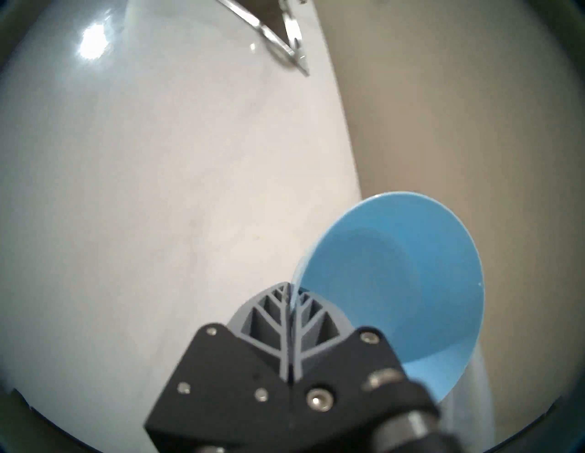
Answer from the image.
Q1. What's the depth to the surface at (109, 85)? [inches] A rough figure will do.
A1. I'd estimate 6 inches.

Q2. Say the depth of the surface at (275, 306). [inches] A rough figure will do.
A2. 4 inches from the camera.

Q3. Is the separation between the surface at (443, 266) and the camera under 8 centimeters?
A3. no

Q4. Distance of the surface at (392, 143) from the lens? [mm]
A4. Depth: 863 millimeters.

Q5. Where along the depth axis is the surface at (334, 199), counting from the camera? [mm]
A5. That's 530 millimeters.

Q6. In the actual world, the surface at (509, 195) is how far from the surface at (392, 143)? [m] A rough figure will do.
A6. Somewhere around 0.48 meters.

